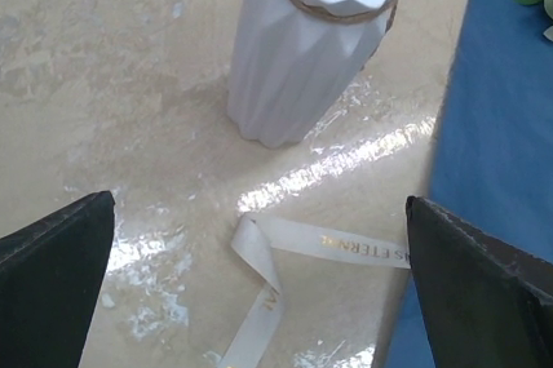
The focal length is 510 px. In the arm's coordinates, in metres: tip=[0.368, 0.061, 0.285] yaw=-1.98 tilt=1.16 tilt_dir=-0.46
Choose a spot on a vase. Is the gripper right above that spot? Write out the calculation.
Vase: at (308, 34)
Where the gripper would land: (232, 256)
Gap right in the picture ~ 0.027 m
Gap up in the picture ~ 0.093 m
Picture right, in the arm's axes = (cos(yaw), sin(yaw)) = (cos(-1.98), sin(-1.98)) = (-0.398, -0.917)
Picture up, in the arm's axes = (-sin(yaw), cos(yaw)) = (0.917, -0.398)
Move = gap right * picture right + gap up * picture up = 0.027 * (-0.398, -0.917) + 0.093 * (0.917, -0.398) = (0.075, -0.062) m
Target = tip + move = (0.368, 0.061) + (0.075, -0.062) = (0.443, -0.001) m
Distance to move = sqrt(0.075**2 + (-0.062)**2) = 0.097 m
Lined up (within 0.02 m)? 0.097 >= 0.02, so no
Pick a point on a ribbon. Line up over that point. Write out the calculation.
Ribbon: at (259, 234)
Where the gripper would land: (232, 256)
Gap right in the picture ~ 0.019 m
Gap up in the picture ~ 0.016 m
Picture right, in the arm's axes = (cos(yaw), sin(yaw)) = (cos(-1.98), sin(-1.98)) = (-0.398, -0.917)
Picture up, in the arm's axes = (-sin(yaw), cos(yaw)) = (0.917, -0.398)
Move = gap right * picture right + gap up * picture up = 0.019 * (-0.398, -0.917) + 0.016 * (0.917, -0.398) = (0.007, -0.024) m
Target = tip + move = (0.368, 0.061) + (0.007, -0.024) = (0.375, 0.037) m
Distance to move = sqrt(0.007**2 + (-0.024)**2) = 0.025 m
Lined up before moving (within 0.02 m)? 0.025 >= 0.02, so no
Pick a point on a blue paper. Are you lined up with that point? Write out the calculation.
Blue paper: at (545, 163)
Where the gripper would land: (232, 256)
Gap right in the picture ~ 0.291 m
Gap up in the picture ~ 0.086 m
Picture right, in the arm's axes = (cos(yaw), sin(yaw)) = (cos(-1.98), sin(-1.98)) = (-0.398, -0.917)
Picture up, in the arm's axes = (-sin(yaw), cos(yaw)) = (0.917, -0.398)
Move = gap right * picture right + gap up * picture up = 0.291 * (-0.398, -0.917) + 0.086 * (0.917, -0.398) = (-0.037, -0.301) m
Target = tip + move = (0.368, 0.061) + (-0.037, -0.301) = (0.331, -0.240) m
Distance to move = sqrt((-0.037)**2 + (-0.301)**2) = 0.303 m
Lined up (within 0.02 m)? 0.303 >= 0.02, so no
